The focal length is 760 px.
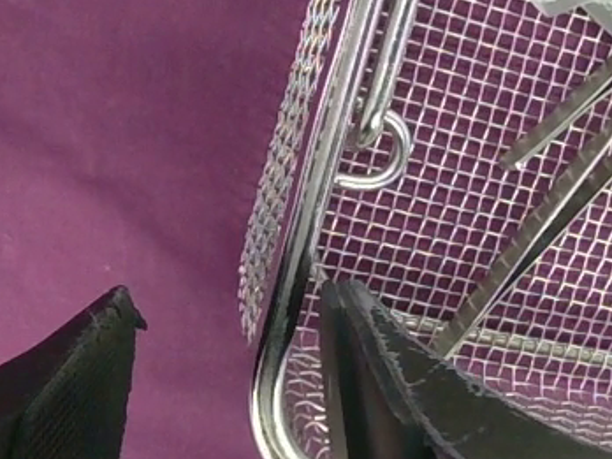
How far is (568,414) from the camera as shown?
0.791 feet

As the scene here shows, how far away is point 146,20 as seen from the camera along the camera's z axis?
0.189 m

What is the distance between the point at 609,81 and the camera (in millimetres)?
217

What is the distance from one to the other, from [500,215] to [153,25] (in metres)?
0.113

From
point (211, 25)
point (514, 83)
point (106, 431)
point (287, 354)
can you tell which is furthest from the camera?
point (514, 83)

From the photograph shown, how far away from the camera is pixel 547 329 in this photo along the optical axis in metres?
0.238

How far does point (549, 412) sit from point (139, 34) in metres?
0.167

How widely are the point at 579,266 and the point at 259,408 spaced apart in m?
0.130

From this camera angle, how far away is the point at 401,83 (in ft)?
0.676

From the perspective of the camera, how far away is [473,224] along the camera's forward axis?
225 millimetres

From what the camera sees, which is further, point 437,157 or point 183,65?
point 437,157

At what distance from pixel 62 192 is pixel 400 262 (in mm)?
96

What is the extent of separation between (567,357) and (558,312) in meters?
0.016

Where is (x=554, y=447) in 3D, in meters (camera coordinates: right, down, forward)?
(0.023, 0.020, 0.073)

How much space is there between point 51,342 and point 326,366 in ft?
0.142

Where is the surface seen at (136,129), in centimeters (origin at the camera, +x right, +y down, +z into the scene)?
(-4.5, -2.7, 19.6)

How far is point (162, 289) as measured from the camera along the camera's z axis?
210mm

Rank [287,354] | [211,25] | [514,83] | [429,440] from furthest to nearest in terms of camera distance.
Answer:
[514,83]
[211,25]
[287,354]
[429,440]

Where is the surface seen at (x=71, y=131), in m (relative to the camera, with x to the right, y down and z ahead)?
(-0.061, -0.026, 0.193)

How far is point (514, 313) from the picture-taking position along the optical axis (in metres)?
0.234

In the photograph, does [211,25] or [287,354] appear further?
[211,25]

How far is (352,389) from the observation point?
0.327ft
